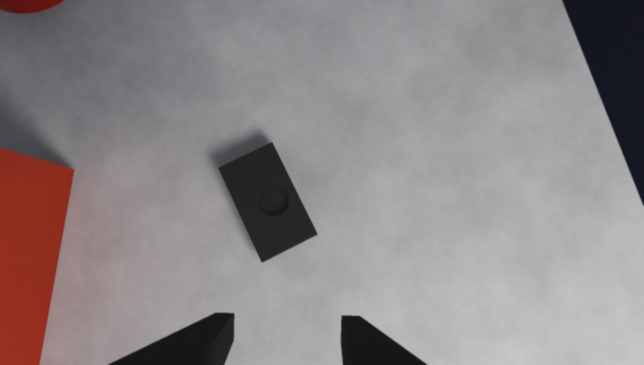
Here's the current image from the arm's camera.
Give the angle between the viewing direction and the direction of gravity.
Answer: About 10°
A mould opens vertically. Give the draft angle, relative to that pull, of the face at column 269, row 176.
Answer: About 90°
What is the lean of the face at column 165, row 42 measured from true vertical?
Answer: About 90°
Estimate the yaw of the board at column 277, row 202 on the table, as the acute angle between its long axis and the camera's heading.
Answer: About 24°
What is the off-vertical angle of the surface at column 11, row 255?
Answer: About 0°
